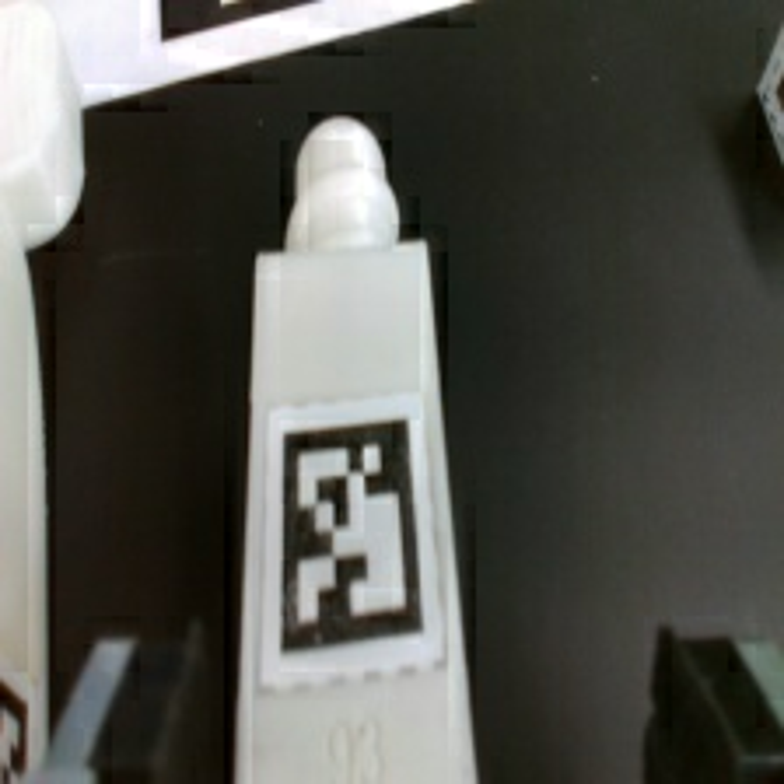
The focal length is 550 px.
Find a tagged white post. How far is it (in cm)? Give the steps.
Position in the image: (351, 386)
Edge pixels: (253, 451), (442, 451)
Apparent size = 442 - 253 = 189 px
Physical size ≈ 2.9 cm
Distance from the camera = focal length · physical size / apparent size = 550 · 2.9 / 189 = 8.4 cm
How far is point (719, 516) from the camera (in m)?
0.117
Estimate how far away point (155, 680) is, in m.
0.073
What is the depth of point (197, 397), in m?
0.123
